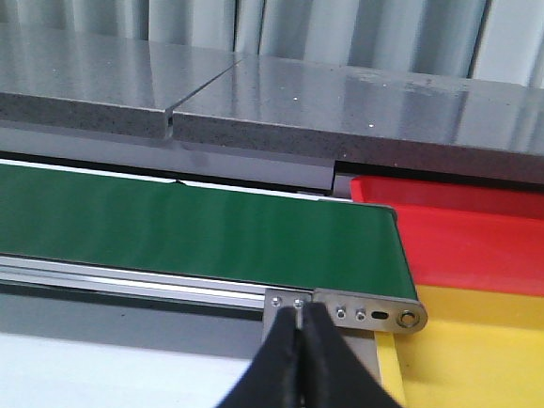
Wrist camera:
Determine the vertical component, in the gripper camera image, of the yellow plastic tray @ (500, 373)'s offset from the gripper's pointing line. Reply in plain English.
In the end effector frame, the vertical misalignment between the approach axis and the yellow plastic tray @ (500, 373) is 17.0 cm down.
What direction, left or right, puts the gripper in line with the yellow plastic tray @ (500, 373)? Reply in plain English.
To bring the tool in line with the yellow plastic tray @ (500, 373), nudge it right.
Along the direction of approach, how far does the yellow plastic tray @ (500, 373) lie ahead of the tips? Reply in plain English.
Counting only the direction the gripper points, the yellow plastic tray @ (500, 373) is ahead of the jaw tips by 19.8 cm.
